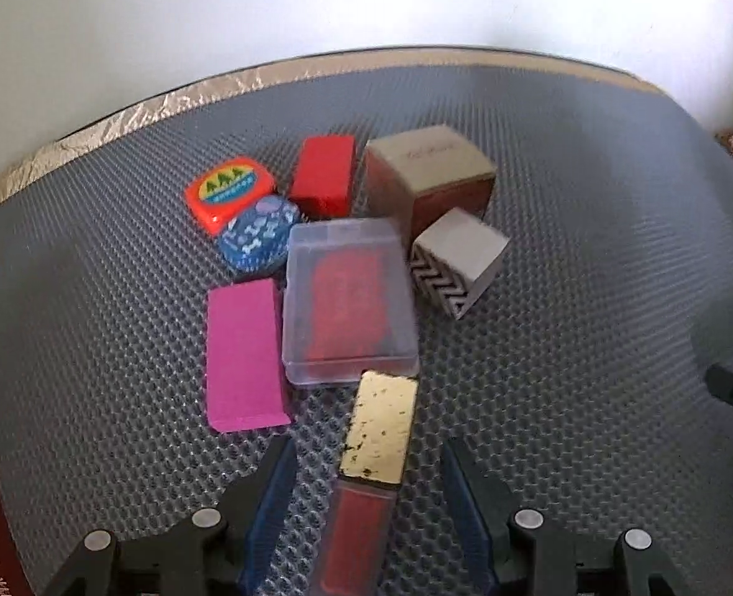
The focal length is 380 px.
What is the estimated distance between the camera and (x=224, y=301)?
0.17 m

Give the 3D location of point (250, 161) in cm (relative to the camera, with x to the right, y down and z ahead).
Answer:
(-7.2, -8.6, 22.0)

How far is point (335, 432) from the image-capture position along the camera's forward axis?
16.0cm

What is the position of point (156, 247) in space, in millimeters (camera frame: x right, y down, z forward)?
(-131, -35, 214)

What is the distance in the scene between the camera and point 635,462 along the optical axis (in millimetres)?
151

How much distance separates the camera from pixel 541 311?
19.6cm

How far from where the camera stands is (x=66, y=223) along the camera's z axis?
231mm

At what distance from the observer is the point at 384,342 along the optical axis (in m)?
0.15

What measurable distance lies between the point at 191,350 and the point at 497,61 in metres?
0.44

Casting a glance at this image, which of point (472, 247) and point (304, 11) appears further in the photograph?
point (304, 11)

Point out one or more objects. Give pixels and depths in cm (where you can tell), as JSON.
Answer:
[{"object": "chevron-patterned white box", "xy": [458, 262], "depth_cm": 17.1}, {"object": "gold-and-red bar-shaped box", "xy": [368, 492]}, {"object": "blue tin", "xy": [259, 234], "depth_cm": 18.9}, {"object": "pink flat box", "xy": [245, 355], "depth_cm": 16.0}, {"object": "orange tin", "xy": [231, 194], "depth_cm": 20.3}, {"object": "brown-and-red carton", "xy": [430, 178], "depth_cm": 17.5}]

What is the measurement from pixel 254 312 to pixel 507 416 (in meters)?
0.13

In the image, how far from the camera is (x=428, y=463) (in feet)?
0.51

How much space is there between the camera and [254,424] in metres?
0.15

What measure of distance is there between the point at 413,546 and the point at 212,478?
92 mm

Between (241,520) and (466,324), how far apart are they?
0.484 feet

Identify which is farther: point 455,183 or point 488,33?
point 488,33

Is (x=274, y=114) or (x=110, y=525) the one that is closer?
(x=110, y=525)
